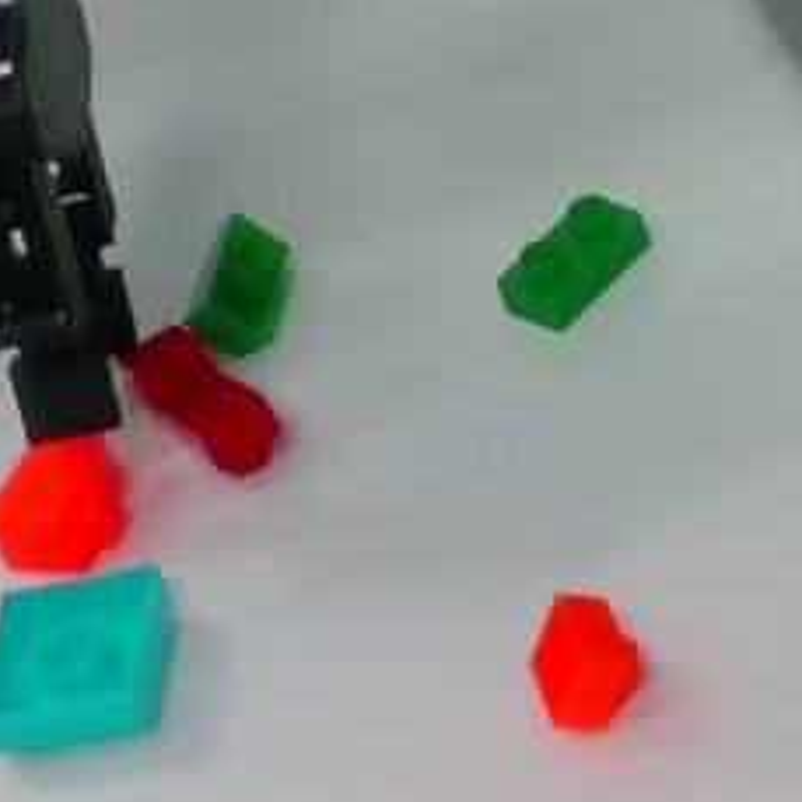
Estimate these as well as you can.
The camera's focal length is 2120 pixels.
To drag a cursor across this photo from the bright red block at (50, 502) to the dark red block at (204, 404), which way would you move the mouse, left or right?
right
Measuring how far the dark red block at (204, 404) is from the bright red block at (50, 502), with the tape's end hooked on the bright red block at (50, 502), which way does the tape run across the photo: right or left?
right
